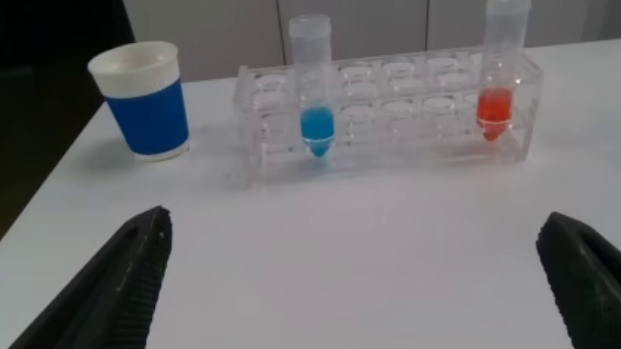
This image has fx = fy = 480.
Before I pick it up, is the blue-and-white paper cup wider than 3.4 centimeters?
yes
Sanity check: how long is the blue-and-white paper cup really? Tell me briefly.
The span of the blue-and-white paper cup along its longest direction is 10.6 centimeters.
